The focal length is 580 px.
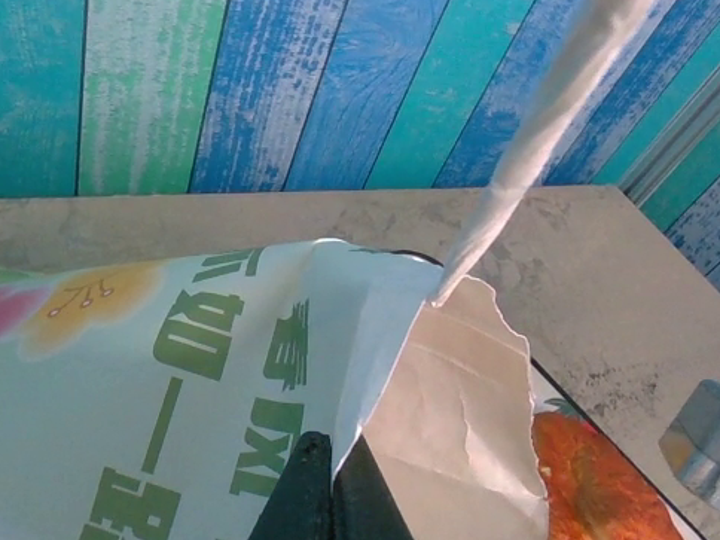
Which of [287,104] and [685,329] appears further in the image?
[685,329]

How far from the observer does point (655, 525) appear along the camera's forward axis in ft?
1.258

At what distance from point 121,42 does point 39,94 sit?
6.9 centimetres

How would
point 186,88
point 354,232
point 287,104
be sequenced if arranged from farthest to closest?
point 354,232 > point 287,104 > point 186,88

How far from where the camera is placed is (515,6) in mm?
528

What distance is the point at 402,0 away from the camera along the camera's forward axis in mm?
471

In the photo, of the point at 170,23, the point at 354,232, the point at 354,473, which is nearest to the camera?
the point at 354,473

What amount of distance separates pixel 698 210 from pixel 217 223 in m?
0.660

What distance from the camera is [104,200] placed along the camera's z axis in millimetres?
455

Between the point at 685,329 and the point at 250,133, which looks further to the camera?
the point at 685,329

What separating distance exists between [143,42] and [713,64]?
0.688m

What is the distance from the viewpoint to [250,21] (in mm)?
427

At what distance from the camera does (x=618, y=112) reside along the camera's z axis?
0.725 m

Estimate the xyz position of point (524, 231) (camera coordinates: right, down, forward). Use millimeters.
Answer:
(182, -43, 657)

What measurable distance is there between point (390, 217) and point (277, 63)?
7.49 inches

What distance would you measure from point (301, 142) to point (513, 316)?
0.838 feet

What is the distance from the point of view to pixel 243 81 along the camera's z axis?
1.510ft

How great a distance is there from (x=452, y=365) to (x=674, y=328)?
0.571m

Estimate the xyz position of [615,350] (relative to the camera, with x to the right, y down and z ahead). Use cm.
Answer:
(24.5, 7.7, 57.2)

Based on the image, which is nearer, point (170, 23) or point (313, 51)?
point (170, 23)

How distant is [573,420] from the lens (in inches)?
17.78

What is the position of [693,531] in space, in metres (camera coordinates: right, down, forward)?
(0.241, 0.189, 0.433)

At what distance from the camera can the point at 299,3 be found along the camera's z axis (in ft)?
1.422
